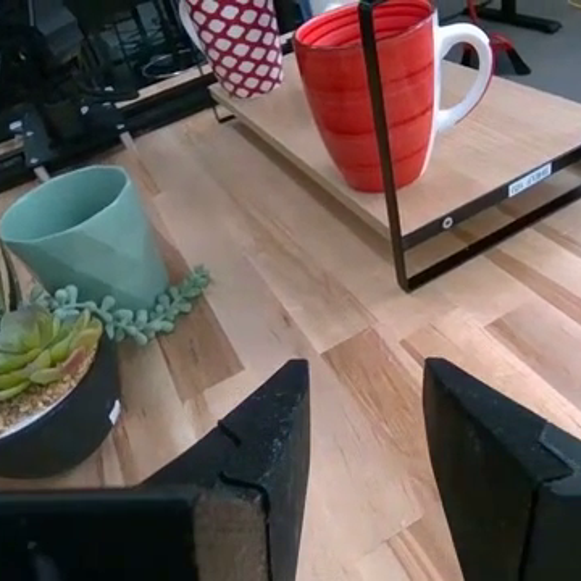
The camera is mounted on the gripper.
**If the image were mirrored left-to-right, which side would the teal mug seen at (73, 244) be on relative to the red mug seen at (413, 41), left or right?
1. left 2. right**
2

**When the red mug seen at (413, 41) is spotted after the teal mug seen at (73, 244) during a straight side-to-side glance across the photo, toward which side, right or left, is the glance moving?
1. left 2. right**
2

